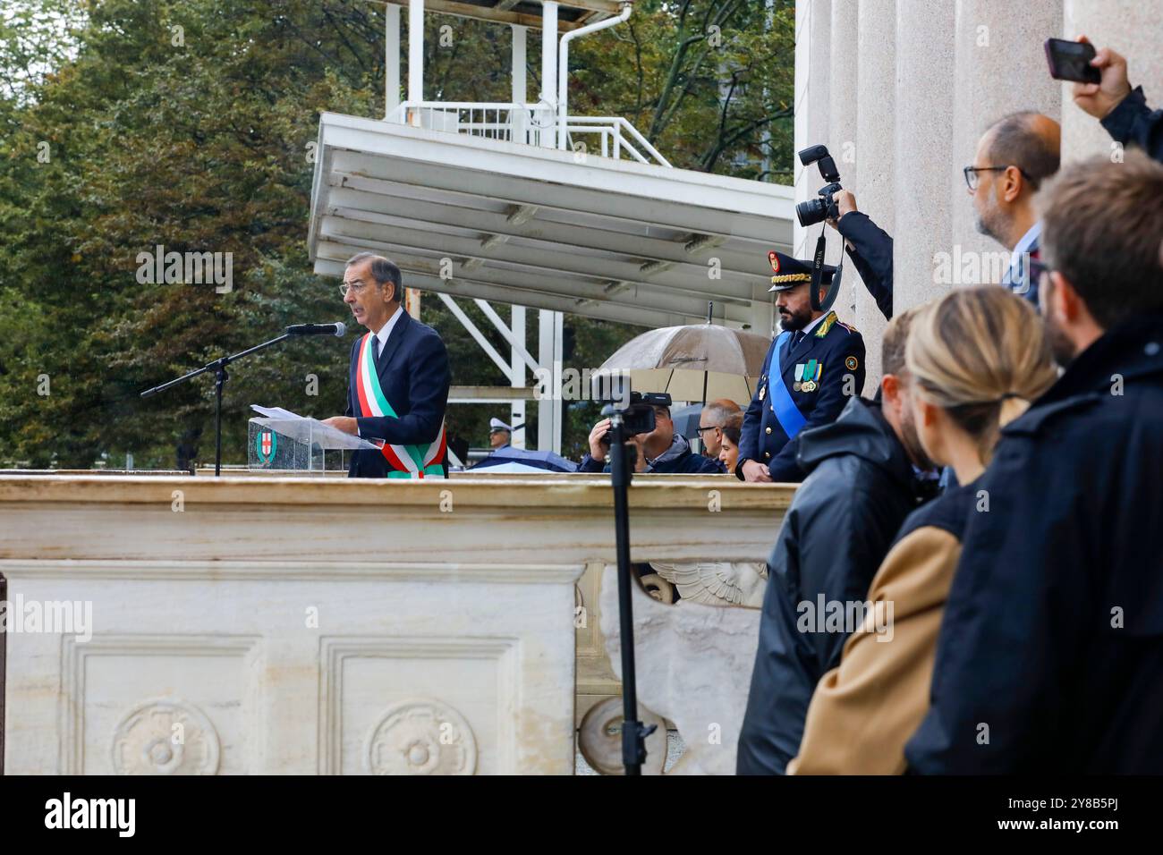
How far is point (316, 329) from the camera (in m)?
7.641
